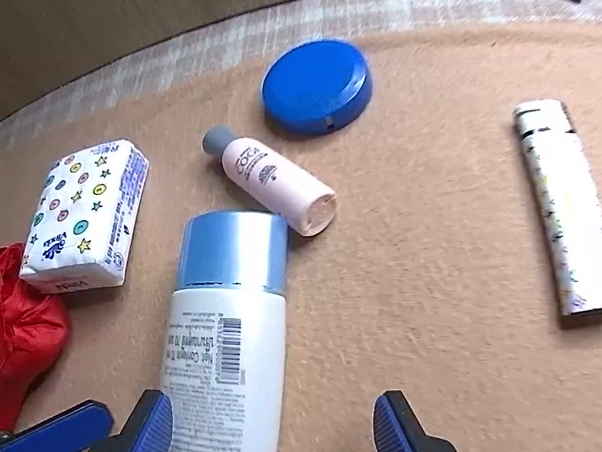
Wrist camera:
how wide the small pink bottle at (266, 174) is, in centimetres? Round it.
Maybe 2 cm.

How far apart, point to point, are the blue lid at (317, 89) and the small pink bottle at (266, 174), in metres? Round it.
Close to 0.05 m.

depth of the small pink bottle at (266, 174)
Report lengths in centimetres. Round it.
Looks like 16 cm.

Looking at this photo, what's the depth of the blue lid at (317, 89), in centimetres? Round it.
17 cm or so.

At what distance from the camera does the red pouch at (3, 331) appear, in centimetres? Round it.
About 18 cm from the camera.

